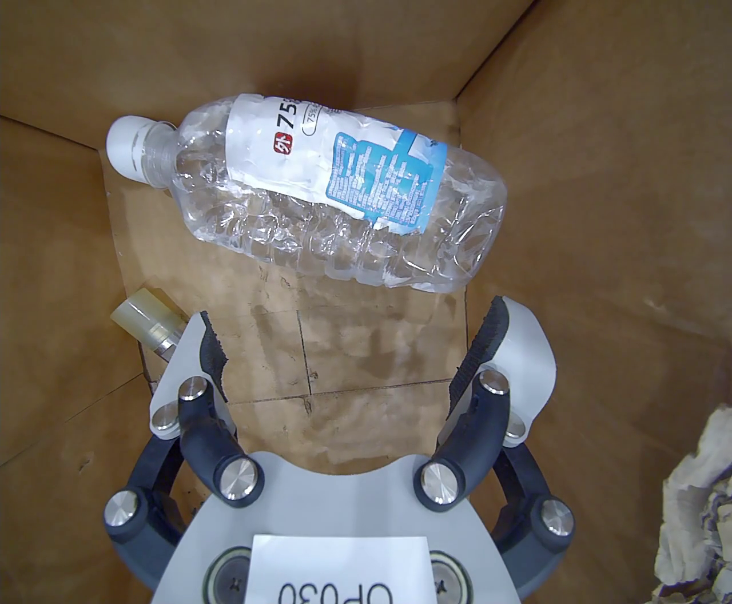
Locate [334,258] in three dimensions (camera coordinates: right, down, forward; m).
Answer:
(-0.007, -0.020, 0.133)

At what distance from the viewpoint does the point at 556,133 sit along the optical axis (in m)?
0.083

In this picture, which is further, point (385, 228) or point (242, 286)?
point (242, 286)

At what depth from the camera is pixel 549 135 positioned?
0.087m

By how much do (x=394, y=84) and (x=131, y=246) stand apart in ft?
0.581

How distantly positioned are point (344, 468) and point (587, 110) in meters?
0.227

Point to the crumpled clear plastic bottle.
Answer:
(343,194)

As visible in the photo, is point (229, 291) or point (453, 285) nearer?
point (453, 285)

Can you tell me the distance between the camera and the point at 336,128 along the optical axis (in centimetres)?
10.7

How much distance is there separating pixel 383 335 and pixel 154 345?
137 mm

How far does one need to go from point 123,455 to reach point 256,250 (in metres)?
0.155

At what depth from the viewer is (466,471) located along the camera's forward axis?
0.059 meters

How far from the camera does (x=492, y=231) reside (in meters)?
0.110

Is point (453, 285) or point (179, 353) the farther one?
point (453, 285)

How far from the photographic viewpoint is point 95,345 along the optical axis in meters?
0.158

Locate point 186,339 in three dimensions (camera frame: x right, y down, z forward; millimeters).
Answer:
(-58, 14, 101)

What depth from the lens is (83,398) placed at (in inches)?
5.86

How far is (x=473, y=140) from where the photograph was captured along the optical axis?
0.456ft
